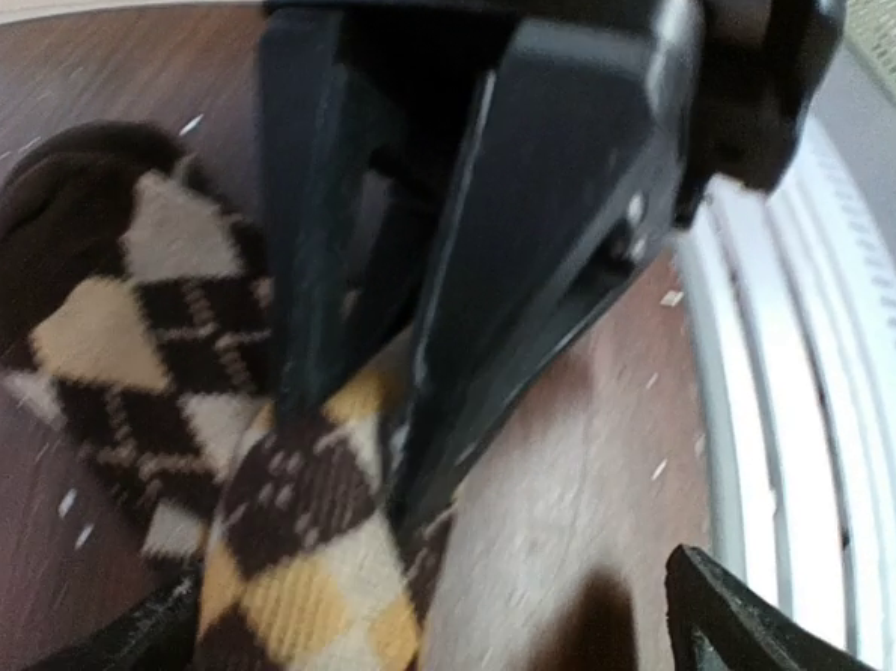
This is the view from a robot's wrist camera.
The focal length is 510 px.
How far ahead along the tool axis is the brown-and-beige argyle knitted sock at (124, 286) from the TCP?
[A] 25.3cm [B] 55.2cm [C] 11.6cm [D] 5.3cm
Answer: [D] 5.3cm
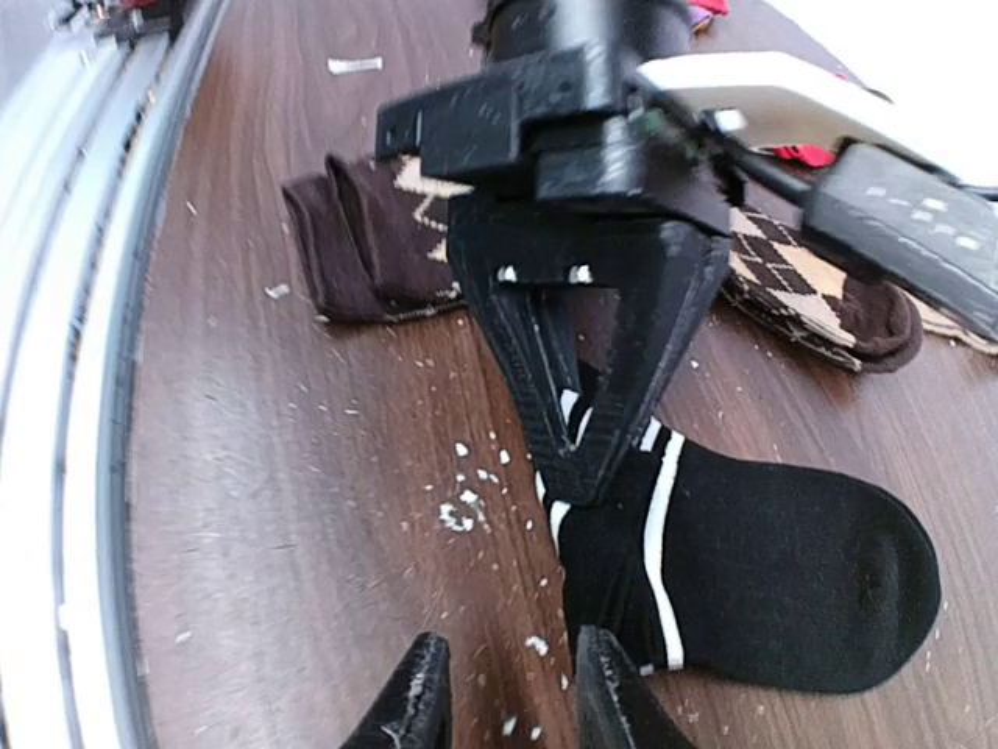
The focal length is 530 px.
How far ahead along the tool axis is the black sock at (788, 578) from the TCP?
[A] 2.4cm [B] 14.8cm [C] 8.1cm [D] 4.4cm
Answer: [D] 4.4cm
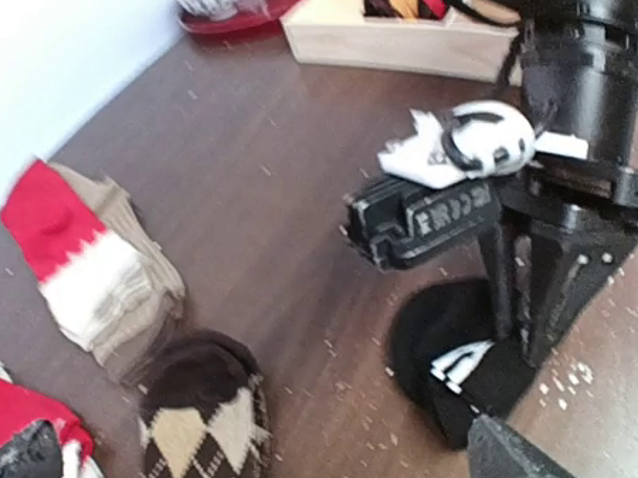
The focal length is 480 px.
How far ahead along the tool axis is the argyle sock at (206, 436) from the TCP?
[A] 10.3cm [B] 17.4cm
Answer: [A] 10.3cm
